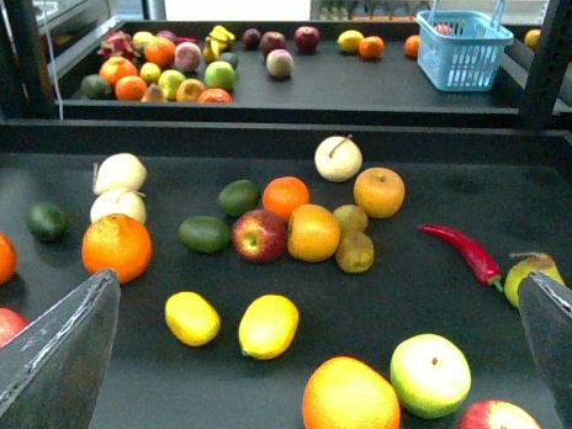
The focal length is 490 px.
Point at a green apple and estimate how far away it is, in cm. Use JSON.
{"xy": [432, 374], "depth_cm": 50.5}
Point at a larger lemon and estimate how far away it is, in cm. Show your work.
Location: (268, 327)
Edges: (257, 359), (278, 295)
Size in the image = √((278 - 257)² + (359 - 295)²) = 67 px
Real size ≈ 8.1 cm
Distance from the camera = focal length · real size / size in the image = 490 · 8.1 / 67 = 59.2 cm
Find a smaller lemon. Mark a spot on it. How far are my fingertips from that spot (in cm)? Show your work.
Where the fingertips would meet: pixel (313, 288), depth ≈ 10.0 cm
Smaller lemon: pixel (192, 316), depth ≈ 60.0 cm
Ahead = object depth - fingertip depth = 60.0 - 10.0 = 50.0 cm
Right of the fingertips ≈ -10.8 cm
Down from the fingertips ≈ 14.6 cm
Total distance = √(ahead² + right² + down²) = √(50.0² + (-10.8)² + 14.6²) = 53.2 cm
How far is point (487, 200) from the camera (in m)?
0.881
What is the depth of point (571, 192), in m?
0.899
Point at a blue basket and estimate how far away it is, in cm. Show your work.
Location: (465, 48)
Edges: (420, 40), (512, 40)
Size in the image = 512 - 420 = 92 px
Real size ≈ 25.0 cm
Distance from the camera = focal length · real size / size in the image = 490 · 25.0 / 92 = 133.2 cm
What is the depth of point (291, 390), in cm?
55.7
